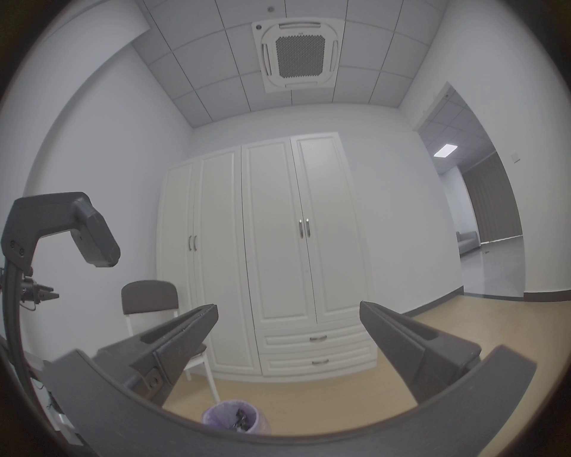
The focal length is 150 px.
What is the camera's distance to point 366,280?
0.885 m

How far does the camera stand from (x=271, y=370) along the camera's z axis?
80.6 centimetres

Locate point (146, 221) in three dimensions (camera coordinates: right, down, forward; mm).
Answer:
(-1298, -67, 1137)

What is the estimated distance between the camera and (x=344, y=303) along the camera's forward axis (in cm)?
86.9

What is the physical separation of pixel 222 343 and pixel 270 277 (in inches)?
23.50

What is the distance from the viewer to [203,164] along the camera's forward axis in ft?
3.711

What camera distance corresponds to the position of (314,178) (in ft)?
3.395

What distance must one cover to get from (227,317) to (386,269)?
153.1 centimetres

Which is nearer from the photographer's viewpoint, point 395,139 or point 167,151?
point 167,151

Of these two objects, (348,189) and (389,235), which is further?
(389,235)

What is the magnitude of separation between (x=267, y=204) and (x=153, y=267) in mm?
1236

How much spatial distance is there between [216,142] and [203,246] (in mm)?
1607

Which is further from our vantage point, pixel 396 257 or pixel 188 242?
pixel 396 257

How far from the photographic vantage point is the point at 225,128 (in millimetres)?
1889

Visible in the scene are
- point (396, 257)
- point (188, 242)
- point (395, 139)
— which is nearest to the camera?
point (188, 242)

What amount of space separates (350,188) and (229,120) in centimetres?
205.3

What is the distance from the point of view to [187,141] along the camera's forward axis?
183.0cm

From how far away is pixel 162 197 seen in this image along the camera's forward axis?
1.110 meters

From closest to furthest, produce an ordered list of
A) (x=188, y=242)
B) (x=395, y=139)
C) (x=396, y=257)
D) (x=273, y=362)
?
(x=273, y=362) → (x=188, y=242) → (x=396, y=257) → (x=395, y=139)

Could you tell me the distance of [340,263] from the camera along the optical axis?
919mm

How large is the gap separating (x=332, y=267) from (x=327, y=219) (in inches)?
12.15

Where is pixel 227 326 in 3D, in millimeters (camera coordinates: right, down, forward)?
(-387, 653, 885)

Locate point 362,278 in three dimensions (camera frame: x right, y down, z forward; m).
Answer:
(0.486, 0.311, 0.890)
